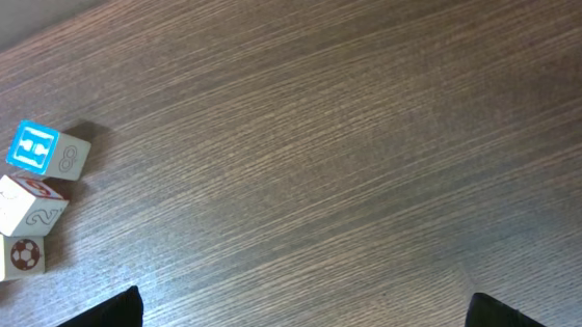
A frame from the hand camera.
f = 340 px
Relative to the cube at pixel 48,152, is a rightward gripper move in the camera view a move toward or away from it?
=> away from
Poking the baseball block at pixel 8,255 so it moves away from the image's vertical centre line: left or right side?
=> right
